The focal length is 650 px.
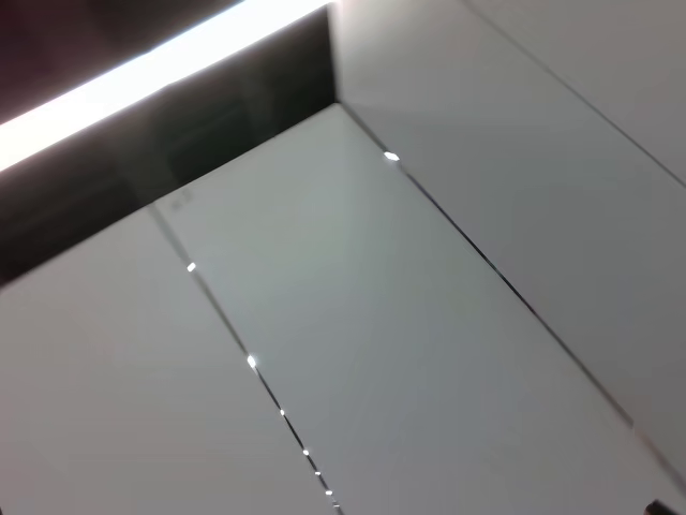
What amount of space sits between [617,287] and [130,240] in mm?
772

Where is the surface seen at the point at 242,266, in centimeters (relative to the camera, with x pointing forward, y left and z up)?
(107.9, 17.9, -1.2)

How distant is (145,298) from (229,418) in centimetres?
25.6

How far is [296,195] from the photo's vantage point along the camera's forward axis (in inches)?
45.65

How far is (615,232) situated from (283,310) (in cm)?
51.2

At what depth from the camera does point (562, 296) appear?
36.20 inches

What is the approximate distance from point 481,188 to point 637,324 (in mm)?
295

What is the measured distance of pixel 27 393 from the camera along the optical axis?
977 mm

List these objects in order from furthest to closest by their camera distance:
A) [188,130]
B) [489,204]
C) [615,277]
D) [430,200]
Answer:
[188,130], [430,200], [489,204], [615,277]

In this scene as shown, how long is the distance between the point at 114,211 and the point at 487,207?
2055mm

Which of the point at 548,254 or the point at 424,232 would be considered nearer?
the point at 548,254

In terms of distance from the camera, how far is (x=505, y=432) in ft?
3.036

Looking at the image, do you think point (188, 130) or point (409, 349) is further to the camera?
point (188, 130)

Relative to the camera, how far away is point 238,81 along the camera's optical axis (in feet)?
9.856

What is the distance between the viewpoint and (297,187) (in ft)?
3.838

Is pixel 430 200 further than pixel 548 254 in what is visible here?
Yes

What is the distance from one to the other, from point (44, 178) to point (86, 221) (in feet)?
0.728

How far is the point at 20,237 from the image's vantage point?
2.541 meters

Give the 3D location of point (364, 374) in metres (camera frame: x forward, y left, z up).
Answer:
(0.974, -0.022, -0.174)

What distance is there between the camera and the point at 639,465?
89.8 cm

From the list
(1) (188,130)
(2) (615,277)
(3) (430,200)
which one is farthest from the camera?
(1) (188,130)

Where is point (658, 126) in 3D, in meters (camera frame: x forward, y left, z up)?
(0.622, -0.293, 0.126)

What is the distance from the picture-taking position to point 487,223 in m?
1.009
